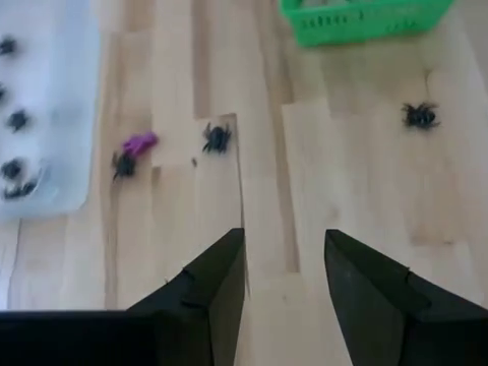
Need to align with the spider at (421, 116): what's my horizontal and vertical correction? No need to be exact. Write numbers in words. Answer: thirteen centimetres right and two centimetres up
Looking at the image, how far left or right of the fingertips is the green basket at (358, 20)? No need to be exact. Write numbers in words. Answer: eight centimetres right
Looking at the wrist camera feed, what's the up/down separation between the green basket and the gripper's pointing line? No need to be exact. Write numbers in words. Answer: nine centimetres up
